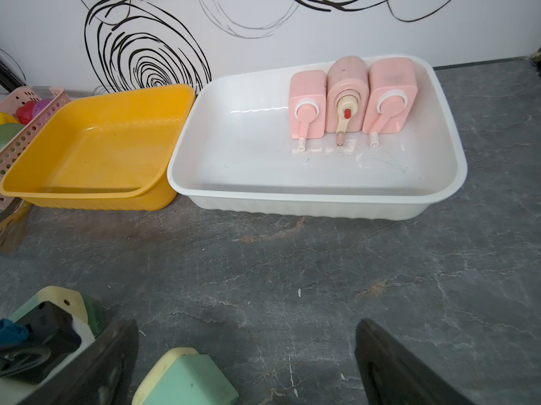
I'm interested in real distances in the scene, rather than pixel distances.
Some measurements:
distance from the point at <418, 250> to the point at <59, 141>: 68.8 cm
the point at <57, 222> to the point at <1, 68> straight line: 52.5 cm
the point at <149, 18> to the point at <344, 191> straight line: 50.8 cm
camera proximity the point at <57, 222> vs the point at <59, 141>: the point at <57, 222>
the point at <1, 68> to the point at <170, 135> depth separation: 8.1 cm
